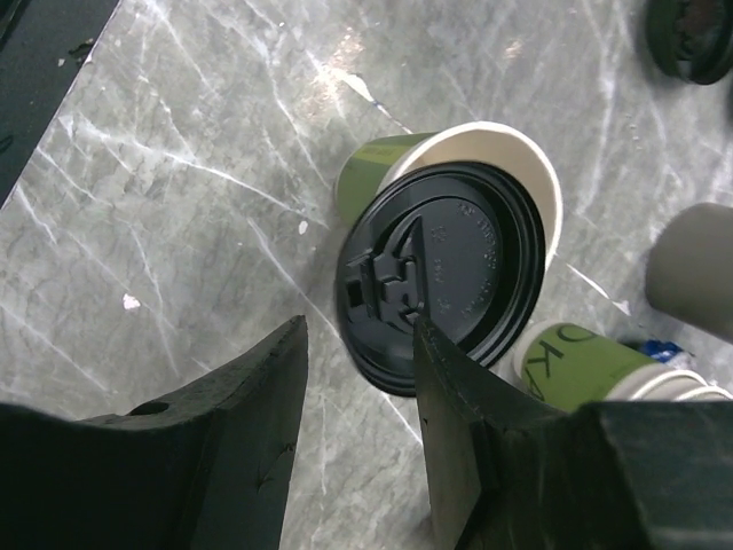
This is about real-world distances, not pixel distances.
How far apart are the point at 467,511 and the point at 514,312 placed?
13.4 centimetres

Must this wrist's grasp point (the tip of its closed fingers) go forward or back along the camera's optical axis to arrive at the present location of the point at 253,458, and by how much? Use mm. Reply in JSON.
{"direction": "back", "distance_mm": 63}

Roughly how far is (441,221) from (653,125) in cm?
26.9

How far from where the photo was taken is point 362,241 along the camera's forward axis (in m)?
0.155

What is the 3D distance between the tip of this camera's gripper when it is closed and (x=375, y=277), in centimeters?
2.1

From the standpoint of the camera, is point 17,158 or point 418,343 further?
point 17,158

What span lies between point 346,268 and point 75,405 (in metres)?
0.215

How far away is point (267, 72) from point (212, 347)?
16.4cm

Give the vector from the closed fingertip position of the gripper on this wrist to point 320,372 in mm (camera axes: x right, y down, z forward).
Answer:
(-33, 51, 163)

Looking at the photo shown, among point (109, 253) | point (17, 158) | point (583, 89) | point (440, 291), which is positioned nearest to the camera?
point (440, 291)

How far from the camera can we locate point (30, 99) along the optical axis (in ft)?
0.687

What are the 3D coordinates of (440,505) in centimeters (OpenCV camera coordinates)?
(1.3, 4.7, 9.0)

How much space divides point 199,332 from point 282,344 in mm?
177

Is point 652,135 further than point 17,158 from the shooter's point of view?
Yes

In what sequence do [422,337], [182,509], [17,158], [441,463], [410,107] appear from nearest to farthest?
[182,509] → [441,463] → [422,337] → [17,158] → [410,107]

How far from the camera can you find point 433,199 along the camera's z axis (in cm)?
16.4

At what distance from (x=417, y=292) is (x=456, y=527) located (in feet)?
0.338

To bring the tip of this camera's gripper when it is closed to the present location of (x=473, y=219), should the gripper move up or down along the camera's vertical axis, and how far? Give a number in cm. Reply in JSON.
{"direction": "up", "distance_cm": 3.9}

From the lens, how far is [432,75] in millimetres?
270

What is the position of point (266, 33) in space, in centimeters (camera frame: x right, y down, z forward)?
(-5.7, -12.4, 23.3)

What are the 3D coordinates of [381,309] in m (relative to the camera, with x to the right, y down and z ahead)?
(0.002, 0.014, 0.164)

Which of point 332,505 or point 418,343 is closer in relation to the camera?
point 418,343

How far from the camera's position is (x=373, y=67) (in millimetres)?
257

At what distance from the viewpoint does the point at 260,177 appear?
0.839ft

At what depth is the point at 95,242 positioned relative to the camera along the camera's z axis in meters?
0.238

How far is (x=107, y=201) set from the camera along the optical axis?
234 mm

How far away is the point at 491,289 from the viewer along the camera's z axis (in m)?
0.191
